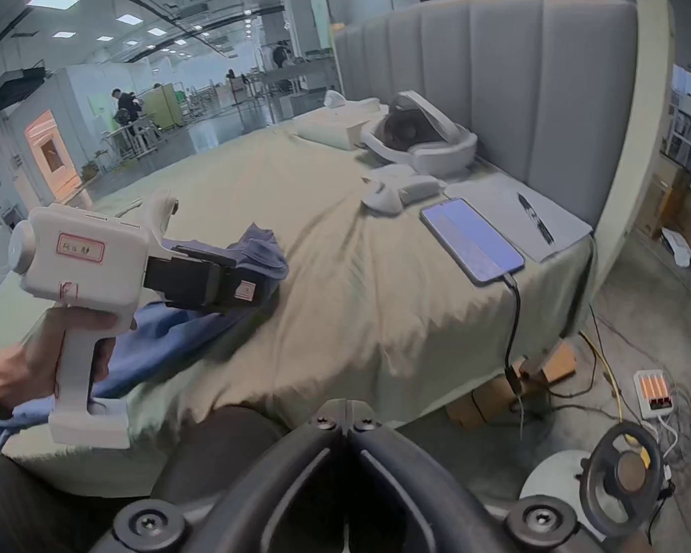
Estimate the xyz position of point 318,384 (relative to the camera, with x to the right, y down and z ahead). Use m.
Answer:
(-0.025, 0.102, 0.255)

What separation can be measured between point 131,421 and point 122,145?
6933 mm

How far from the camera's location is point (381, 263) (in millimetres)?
349

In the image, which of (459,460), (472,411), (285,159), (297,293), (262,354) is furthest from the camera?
(285,159)

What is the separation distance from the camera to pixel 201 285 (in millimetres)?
208

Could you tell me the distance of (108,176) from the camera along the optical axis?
4.070 m

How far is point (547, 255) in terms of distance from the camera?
0.311m

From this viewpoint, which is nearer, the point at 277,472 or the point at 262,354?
the point at 277,472

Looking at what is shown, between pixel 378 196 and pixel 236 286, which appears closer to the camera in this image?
pixel 236 286

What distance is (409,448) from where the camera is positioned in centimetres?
7.2

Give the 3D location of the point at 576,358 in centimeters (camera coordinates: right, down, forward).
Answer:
(70.4, 24.4, 66.0)

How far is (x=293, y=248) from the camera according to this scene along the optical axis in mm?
398

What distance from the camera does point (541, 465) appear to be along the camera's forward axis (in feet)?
1.362

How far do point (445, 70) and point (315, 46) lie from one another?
5608mm

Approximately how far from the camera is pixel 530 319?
32.0 centimetres

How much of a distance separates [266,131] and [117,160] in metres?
6.185

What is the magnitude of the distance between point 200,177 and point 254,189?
29.5cm

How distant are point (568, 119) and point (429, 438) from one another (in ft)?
2.339

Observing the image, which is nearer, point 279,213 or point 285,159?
point 279,213

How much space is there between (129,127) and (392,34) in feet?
20.650

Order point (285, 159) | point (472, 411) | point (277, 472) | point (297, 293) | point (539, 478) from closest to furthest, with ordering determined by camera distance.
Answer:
point (277, 472) < point (297, 293) < point (539, 478) < point (472, 411) < point (285, 159)

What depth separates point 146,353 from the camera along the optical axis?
263 mm

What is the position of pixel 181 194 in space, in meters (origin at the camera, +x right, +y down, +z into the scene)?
(-0.445, -0.227, 0.678)
